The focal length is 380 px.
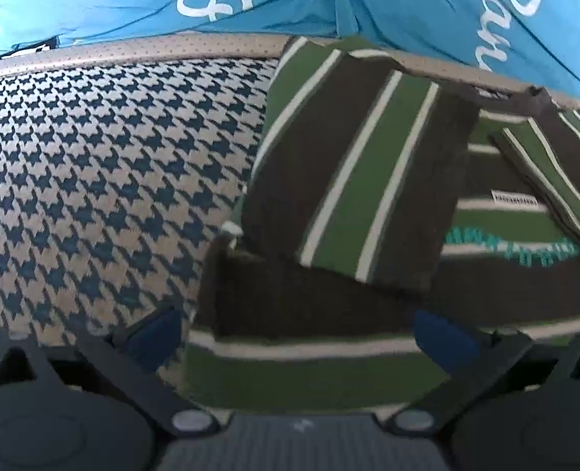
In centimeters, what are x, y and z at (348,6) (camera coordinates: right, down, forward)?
(5.3, -21.1, 29.9)

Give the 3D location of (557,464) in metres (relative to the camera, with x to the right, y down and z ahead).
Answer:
(0.042, 0.038, 0.040)

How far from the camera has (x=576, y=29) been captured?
274 millimetres

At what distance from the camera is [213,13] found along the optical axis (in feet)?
1.026

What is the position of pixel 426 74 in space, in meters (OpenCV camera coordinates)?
(0.124, -0.147, 0.307)

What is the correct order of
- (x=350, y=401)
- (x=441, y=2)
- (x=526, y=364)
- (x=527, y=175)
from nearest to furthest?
1. (x=526, y=364)
2. (x=350, y=401)
3. (x=527, y=175)
4. (x=441, y=2)

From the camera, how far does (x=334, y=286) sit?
18.1 centimetres

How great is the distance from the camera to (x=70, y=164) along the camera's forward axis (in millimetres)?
231

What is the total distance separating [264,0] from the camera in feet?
0.992

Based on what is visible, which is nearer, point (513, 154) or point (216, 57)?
point (513, 154)

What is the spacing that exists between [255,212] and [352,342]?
0.084 m

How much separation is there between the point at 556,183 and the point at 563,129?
6.3 centimetres

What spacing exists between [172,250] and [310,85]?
147 millimetres

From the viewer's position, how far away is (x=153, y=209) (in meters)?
0.211

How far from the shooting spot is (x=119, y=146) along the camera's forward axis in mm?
241

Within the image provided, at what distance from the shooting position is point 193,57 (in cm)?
31.9

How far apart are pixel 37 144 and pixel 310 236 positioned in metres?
0.228

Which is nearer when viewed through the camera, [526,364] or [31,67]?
[526,364]

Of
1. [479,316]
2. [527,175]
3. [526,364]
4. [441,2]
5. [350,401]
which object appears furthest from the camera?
[441,2]

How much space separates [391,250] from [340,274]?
32 millimetres

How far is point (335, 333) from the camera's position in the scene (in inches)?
6.58

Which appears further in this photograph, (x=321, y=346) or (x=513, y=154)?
(x=513, y=154)

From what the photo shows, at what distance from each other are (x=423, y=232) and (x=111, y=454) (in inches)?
7.38
